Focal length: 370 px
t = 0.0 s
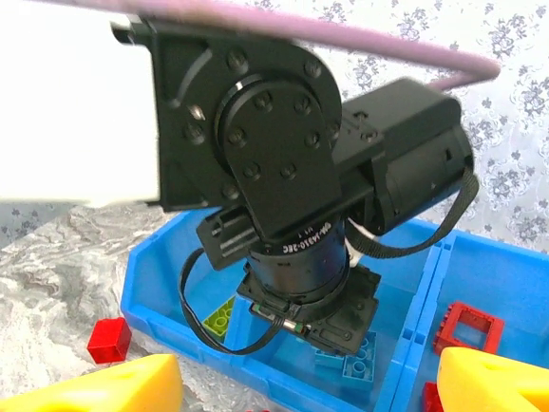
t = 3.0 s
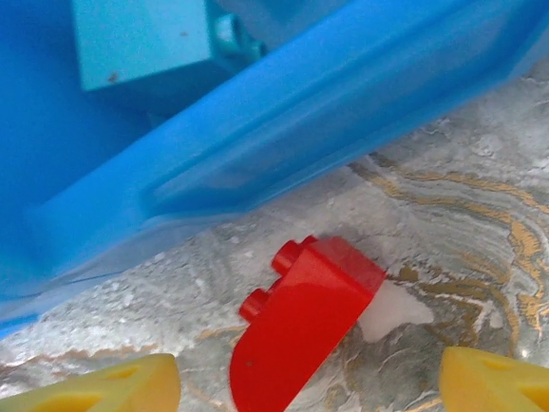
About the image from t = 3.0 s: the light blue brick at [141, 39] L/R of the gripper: Left
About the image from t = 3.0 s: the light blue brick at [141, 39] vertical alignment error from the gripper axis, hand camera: 8 centimeters up
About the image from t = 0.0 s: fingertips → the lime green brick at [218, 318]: 37 centimeters
